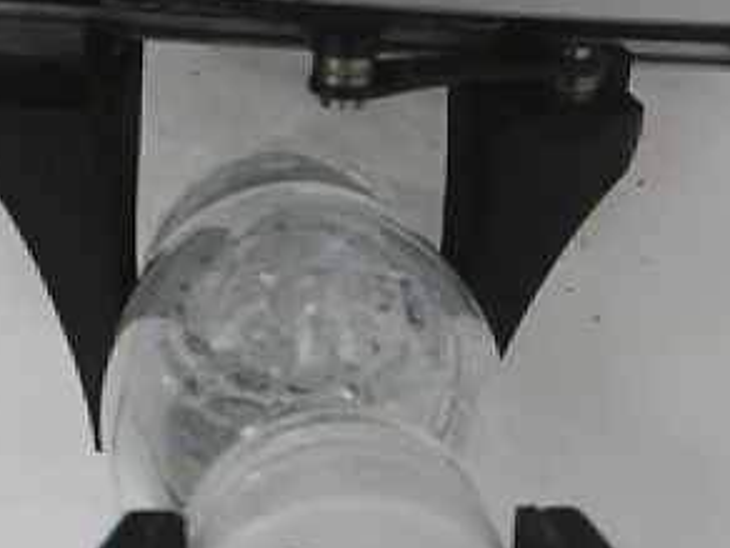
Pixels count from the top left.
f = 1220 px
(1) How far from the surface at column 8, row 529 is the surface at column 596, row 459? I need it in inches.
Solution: 5.4 inches.
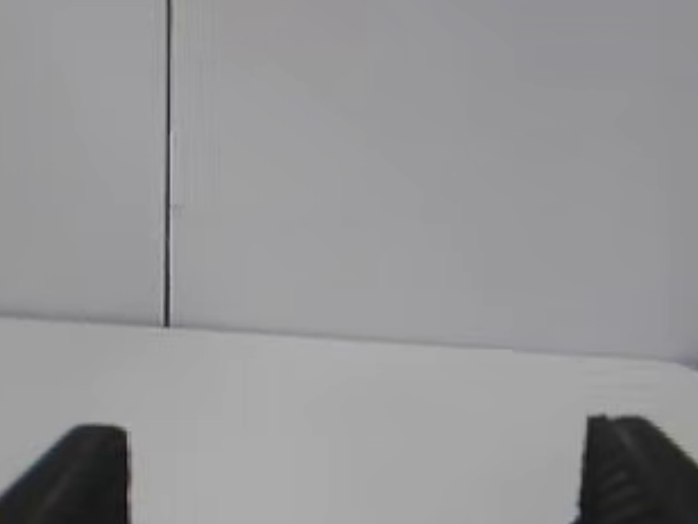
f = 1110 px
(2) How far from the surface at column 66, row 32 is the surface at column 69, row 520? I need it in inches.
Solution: 24.5 inches.
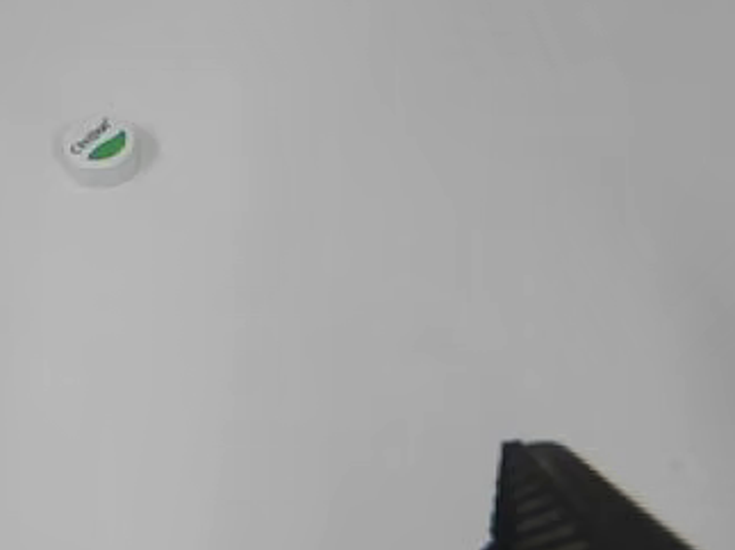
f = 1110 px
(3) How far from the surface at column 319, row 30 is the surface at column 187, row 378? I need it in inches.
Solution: 7.7 inches.
